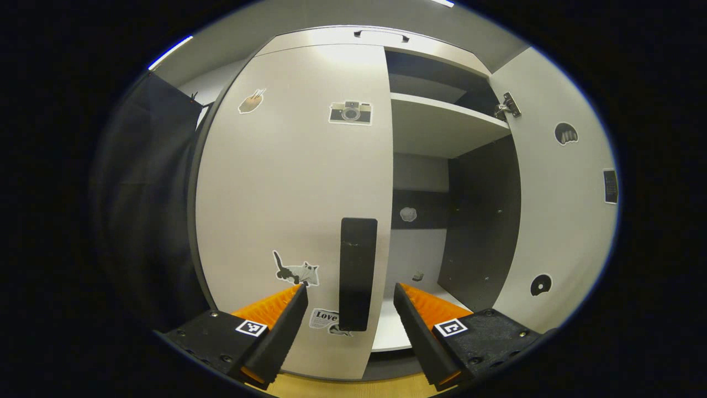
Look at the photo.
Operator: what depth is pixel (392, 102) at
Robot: approximately 21.4 centimetres
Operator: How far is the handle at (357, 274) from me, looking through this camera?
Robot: approximately 14.5 centimetres
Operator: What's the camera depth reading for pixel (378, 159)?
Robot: approximately 18.2 centimetres
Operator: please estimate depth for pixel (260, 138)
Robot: approximately 17.9 centimetres
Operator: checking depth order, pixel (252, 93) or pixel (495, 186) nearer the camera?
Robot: pixel (252, 93)
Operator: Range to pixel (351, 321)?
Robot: approximately 14.5 centimetres
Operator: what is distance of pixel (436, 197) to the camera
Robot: approximately 48.3 centimetres
